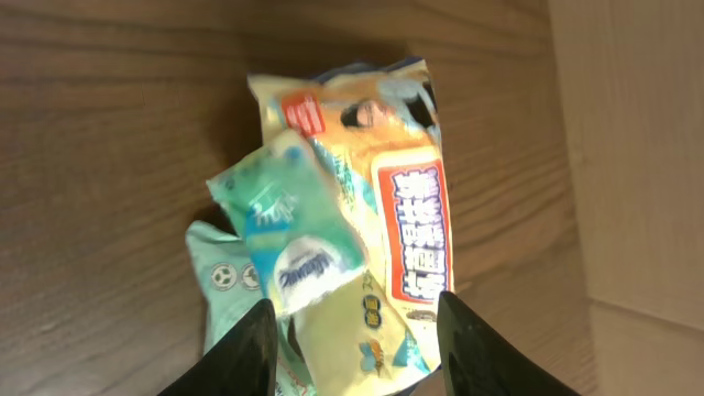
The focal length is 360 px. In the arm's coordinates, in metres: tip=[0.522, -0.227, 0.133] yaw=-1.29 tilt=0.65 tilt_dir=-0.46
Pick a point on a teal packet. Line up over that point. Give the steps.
Teal packet: pixel (272, 191)
Spot straight below the gripper: (279, 282)
Error right in the image ≈ -0.003 m
Error up in the image ≈ 0.038 m
Image right, in the arm's axes = (cos(yaw), sin(yaw)) = (cos(-1.29), sin(-1.29)) = (0.277, -0.961)
Image up, in the arm's axes = (-sin(yaw), cos(yaw)) = (0.961, 0.277)
Move = error right · image right + error up · image up = -0.003 · (0.277, -0.961) + 0.038 · (0.961, 0.277) = (0.036, 0.013) m
Goal = tip + move = (0.522, -0.227) + (0.036, 0.013) = (0.558, -0.214) m
Distance to move = √(0.036² + 0.013²) = 0.038 m
Lined up before the move (within 0.02 m)? 0.038 ≥ 0.02, so no
